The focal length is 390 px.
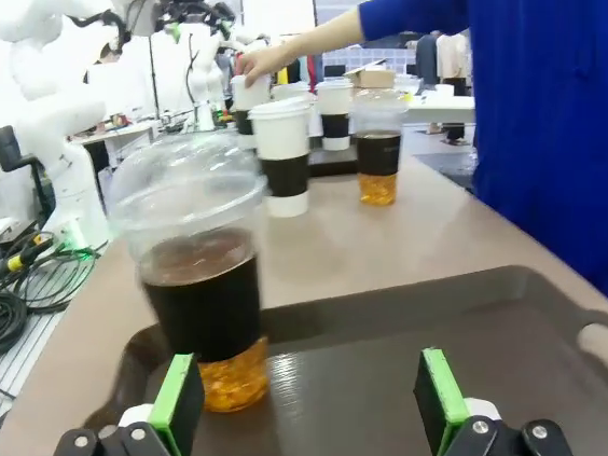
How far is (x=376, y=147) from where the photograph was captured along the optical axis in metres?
0.559

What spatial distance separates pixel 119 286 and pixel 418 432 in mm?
373

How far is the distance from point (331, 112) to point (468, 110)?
142.1 cm

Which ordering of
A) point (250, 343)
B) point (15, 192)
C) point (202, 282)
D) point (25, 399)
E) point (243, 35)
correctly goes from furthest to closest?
1. point (15, 192)
2. point (243, 35)
3. point (25, 399)
4. point (250, 343)
5. point (202, 282)

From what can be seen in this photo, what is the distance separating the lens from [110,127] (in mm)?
2245

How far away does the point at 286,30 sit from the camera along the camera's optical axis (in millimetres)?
4500

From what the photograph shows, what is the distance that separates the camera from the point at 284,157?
0.546 meters

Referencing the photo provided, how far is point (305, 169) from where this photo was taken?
574 mm

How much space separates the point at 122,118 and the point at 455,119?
2.016 metres

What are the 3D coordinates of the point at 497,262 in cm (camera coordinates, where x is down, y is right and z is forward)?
(3.8, 22.7, 42.0)

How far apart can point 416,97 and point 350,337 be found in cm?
203.7

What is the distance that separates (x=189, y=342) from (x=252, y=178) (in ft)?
0.336

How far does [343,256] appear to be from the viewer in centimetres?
46.2

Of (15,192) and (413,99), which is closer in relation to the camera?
(413,99)

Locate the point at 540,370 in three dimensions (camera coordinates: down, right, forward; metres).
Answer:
(0.110, 0.187, 0.254)

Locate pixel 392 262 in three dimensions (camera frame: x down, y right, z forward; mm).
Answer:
(39, 102, 439)

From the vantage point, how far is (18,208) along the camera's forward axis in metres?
2.896

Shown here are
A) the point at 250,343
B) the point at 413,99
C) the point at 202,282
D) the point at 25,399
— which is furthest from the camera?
the point at 413,99

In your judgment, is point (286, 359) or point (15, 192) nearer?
point (286, 359)

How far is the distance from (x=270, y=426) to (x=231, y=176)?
0.545 feet

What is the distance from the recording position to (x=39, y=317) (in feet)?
2.042

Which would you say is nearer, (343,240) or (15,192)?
(343,240)

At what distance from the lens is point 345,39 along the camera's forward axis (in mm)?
722
